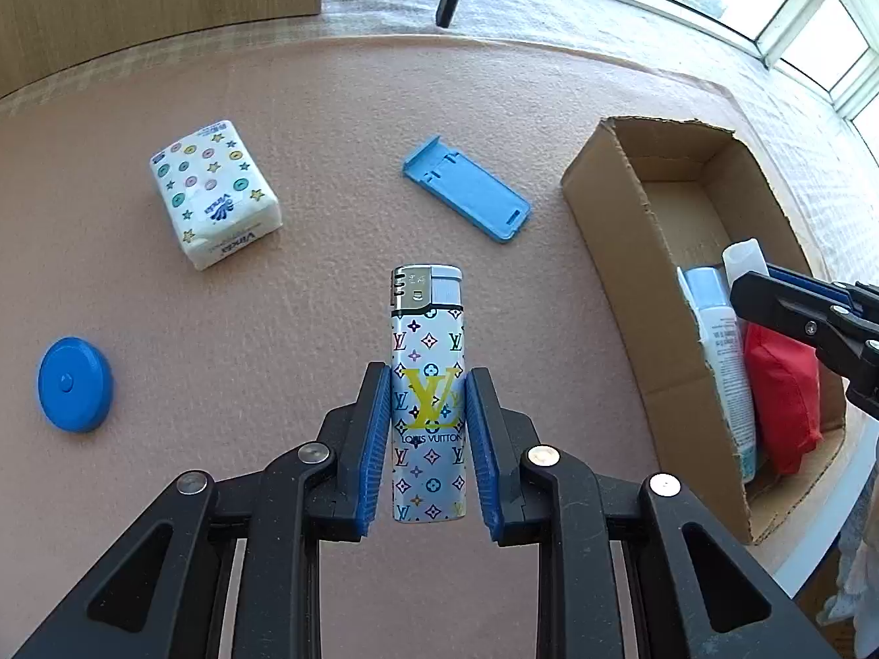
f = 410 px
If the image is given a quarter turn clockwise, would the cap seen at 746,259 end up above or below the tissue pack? Below
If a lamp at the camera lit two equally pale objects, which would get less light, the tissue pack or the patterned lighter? The tissue pack
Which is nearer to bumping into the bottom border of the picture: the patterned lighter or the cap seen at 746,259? The patterned lighter
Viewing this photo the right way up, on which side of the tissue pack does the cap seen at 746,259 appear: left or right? Right
